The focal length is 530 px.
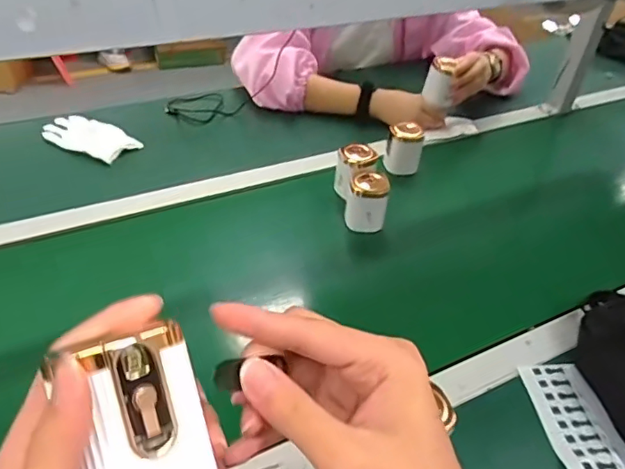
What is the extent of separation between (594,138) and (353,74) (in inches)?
22.07

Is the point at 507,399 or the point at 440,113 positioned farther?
the point at 440,113

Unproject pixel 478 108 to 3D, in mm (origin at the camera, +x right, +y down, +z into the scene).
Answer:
(369, -281, 1187)

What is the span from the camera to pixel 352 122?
1.005m

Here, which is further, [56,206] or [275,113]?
[275,113]

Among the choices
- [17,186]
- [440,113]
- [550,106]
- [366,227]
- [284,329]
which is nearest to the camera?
[284,329]

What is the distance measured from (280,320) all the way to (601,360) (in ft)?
1.589

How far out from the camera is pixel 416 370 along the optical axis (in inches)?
10.14

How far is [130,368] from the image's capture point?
20.5 cm

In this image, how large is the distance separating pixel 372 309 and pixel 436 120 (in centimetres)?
43.1

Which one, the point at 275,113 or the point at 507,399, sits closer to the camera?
the point at 507,399

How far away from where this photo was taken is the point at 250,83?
3.452ft

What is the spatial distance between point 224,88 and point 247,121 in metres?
0.140

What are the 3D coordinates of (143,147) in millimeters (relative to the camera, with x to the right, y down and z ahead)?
(-291, -149, 922)

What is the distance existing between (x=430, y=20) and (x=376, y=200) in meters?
0.683

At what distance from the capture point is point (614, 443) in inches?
21.41

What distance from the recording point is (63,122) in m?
0.936

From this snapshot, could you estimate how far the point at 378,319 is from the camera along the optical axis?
0.785 metres

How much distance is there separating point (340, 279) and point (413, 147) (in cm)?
26.9

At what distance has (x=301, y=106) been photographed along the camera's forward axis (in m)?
1.032

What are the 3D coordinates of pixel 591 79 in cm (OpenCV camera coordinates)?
(73.8, -41.0, 141.6)

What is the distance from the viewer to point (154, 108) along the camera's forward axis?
3.395 ft

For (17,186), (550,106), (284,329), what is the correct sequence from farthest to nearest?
(550,106), (17,186), (284,329)
